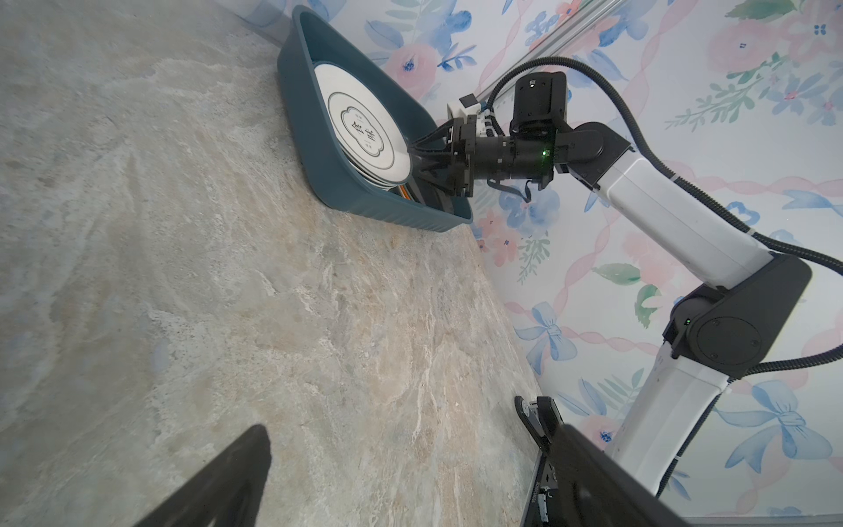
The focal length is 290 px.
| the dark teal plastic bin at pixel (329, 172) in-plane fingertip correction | 8.8 cm to the left, 3.3 cm up |
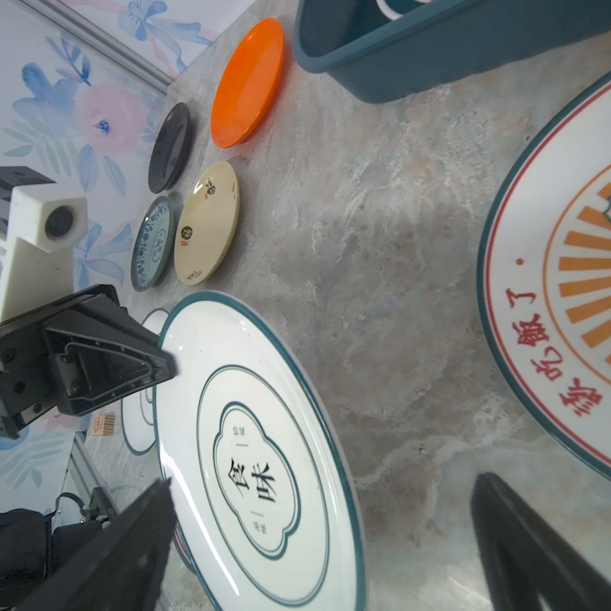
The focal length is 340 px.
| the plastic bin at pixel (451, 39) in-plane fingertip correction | 7.5 cm to the right, 12.4 cm up |
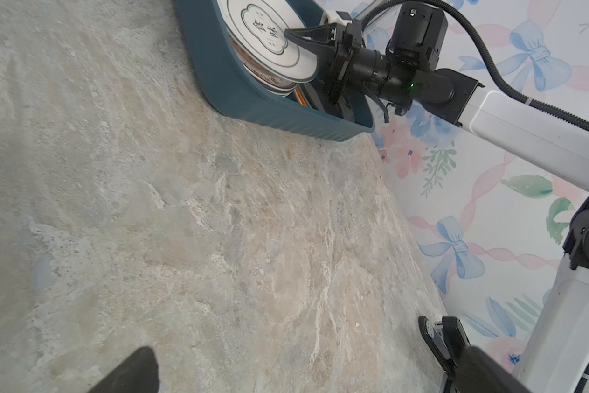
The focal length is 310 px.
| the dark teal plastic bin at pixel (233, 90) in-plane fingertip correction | 7.6 cm to the left, 2.3 cm up |
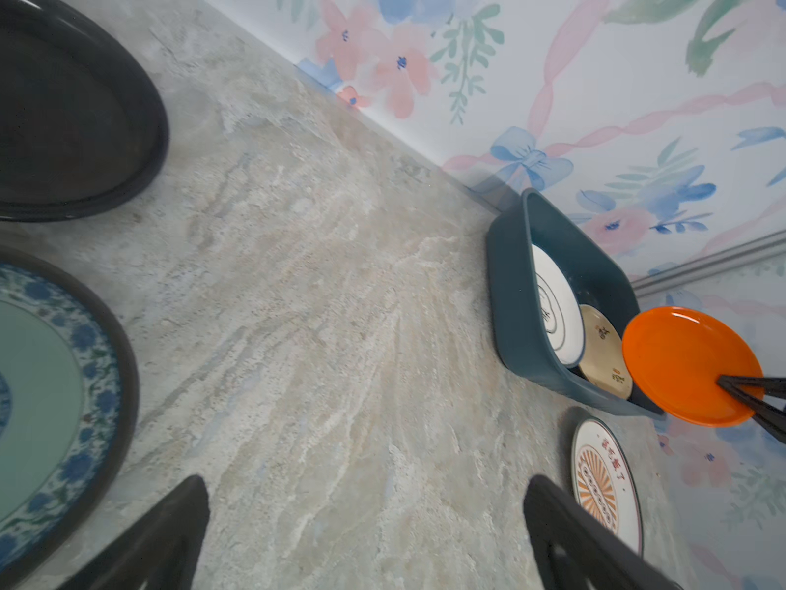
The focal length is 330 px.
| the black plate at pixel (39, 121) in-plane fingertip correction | 19.4 cm to the left, 9.0 cm up |
